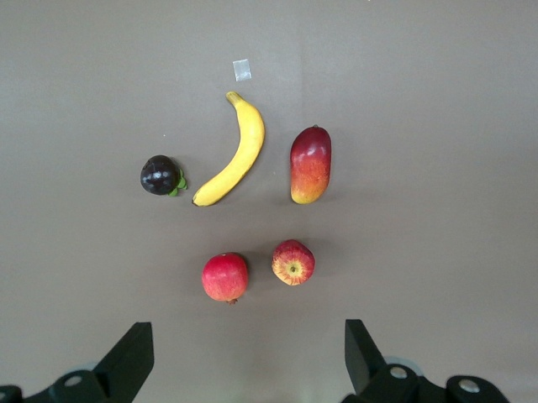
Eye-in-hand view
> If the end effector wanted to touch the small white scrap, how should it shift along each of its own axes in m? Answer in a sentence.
Go 0.037 meters left, 0.245 meters up and 0.362 meters forward.
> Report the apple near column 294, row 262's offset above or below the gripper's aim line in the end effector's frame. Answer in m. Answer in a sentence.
The TCP, moving up or down in the gripper's frame to center on the apple near column 294, row 262, needs to go 0.059 meters down.
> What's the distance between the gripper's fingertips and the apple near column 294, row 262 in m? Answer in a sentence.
It measures 0.354 meters.
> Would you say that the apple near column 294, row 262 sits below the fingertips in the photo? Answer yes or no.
No.
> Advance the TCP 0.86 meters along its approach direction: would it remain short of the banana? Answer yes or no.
No
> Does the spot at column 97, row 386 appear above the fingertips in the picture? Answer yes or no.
No.
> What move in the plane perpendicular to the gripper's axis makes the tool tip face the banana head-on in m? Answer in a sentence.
The offset is 0.064 meters left and 0.069 meters up.
